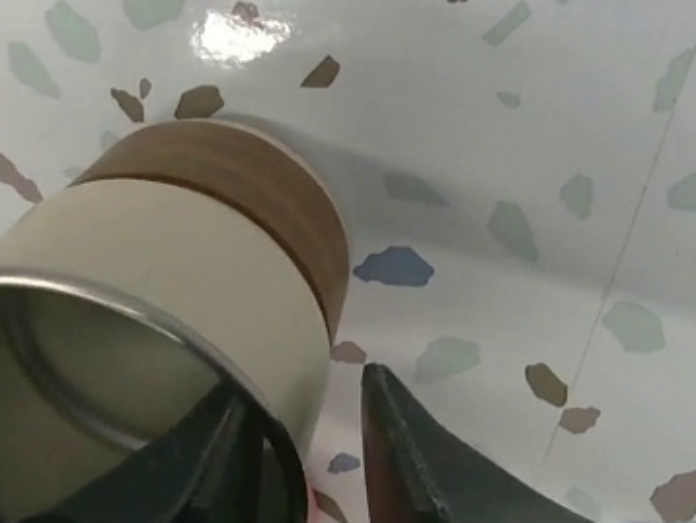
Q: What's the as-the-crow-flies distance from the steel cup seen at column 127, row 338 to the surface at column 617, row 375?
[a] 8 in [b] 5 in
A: [b] 5 in
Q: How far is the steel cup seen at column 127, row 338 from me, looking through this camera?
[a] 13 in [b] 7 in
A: [b] 7 in
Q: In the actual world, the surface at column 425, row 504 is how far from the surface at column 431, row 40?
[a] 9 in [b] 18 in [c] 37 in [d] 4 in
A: [d] 4 in
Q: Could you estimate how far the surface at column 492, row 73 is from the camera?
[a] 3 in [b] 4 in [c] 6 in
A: [c] 6 in
